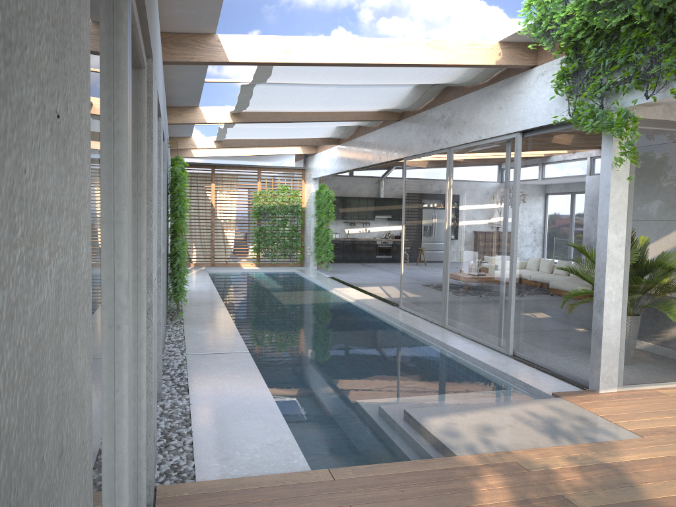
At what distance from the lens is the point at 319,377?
20.7 ft

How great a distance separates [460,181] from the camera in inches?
334

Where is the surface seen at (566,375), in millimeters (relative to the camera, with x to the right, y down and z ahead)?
(2453, 1310, 6296)

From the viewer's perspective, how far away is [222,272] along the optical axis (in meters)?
16.9

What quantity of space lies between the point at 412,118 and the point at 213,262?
9.67 m

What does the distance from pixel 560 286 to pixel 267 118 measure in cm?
583

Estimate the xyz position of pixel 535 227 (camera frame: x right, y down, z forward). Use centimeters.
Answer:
(231, -31, 685)

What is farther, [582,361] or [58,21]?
[582,361]

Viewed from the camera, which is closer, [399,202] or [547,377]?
[547,377]

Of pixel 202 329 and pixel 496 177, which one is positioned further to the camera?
pixel 202 329

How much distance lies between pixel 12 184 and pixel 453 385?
605 cm

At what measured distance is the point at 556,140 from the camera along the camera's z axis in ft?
21.2

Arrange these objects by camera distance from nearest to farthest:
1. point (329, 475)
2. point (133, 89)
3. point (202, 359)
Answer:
point (133, 89) → point (329, 475) → point (202, 359)

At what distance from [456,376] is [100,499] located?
535 centimetres

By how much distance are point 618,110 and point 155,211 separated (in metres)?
4.13

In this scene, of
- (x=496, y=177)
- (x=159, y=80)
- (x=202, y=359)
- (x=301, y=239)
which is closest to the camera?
(x=159, y=80)

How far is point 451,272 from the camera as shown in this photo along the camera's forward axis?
8.75 m

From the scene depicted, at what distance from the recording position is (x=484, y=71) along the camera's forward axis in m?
7.44

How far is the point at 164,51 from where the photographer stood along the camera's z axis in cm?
561

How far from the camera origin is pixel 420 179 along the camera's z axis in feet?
32.3

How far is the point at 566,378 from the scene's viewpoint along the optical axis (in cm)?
625

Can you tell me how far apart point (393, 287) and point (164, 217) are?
310 inches

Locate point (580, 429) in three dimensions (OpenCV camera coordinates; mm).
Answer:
(1947, 1412, 4697)
